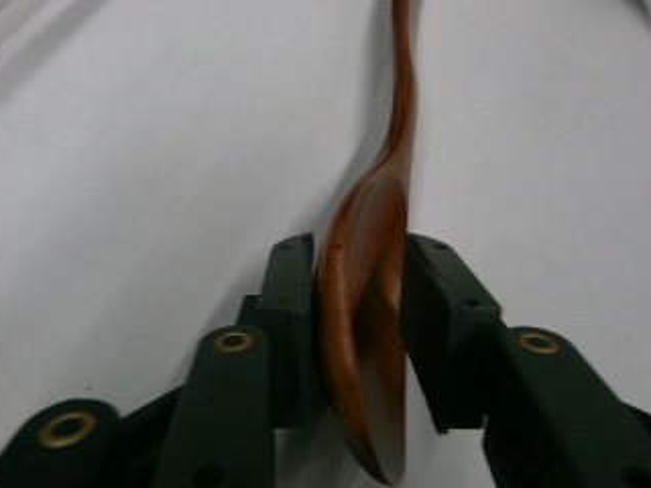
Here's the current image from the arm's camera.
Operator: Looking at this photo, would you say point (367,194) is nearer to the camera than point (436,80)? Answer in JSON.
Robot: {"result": true}
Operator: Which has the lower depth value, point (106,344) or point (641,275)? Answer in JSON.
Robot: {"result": "point (106,344)"}
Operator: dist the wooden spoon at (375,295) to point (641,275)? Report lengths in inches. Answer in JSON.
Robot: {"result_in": 3.5}
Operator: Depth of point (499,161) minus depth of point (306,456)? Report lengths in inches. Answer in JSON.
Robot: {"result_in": 1.6}
